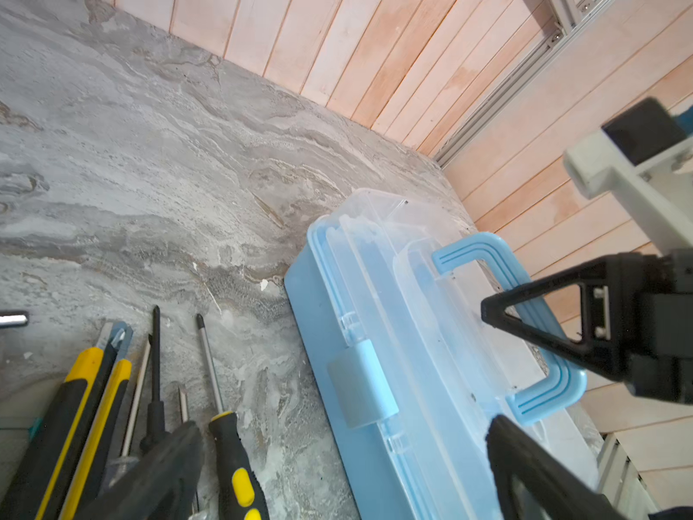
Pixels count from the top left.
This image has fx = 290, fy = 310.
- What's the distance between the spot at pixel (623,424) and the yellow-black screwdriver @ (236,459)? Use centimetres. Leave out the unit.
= 77.0
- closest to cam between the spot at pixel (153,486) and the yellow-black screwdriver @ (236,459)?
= spot at pixel (153,486)
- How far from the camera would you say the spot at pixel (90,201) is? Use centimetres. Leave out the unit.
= 23.1
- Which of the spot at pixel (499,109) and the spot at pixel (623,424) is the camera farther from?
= spot at pixel (499,109)
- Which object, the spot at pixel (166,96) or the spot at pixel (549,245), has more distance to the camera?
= spot at pixel (549,245)
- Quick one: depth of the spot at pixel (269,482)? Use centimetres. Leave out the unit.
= 20.2
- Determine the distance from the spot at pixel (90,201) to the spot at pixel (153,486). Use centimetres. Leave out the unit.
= 24.4
